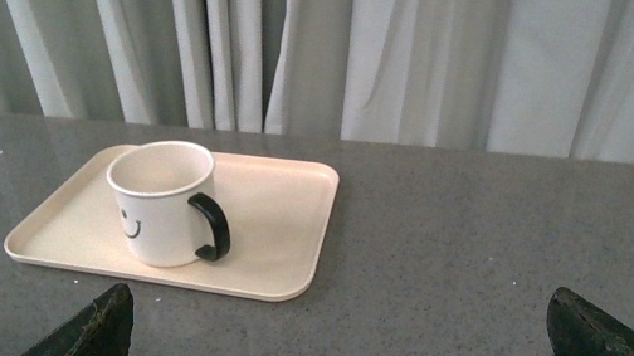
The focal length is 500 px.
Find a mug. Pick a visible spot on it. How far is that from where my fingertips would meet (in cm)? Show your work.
Where the fingertips would meet: at (339, 300), depth: about 10.0 cm
Mug: at (175, 225), depth: about 43.2 cm
Forward = object depth - fingertip depth = 43.2 - 10.0 = 33.2 cm
Right of the fingertips: about -11.5 cm
Down from the fingertips: about 1.0 cm
Straight-line distance = sqrt(forward^2 + right^2 + down^2) = sqrt(33.2^2 + (-11.5)^2 + 1.0^2) = 35.1 cm
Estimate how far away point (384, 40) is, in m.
0.567
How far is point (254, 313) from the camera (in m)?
0.419
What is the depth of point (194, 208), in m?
0.430
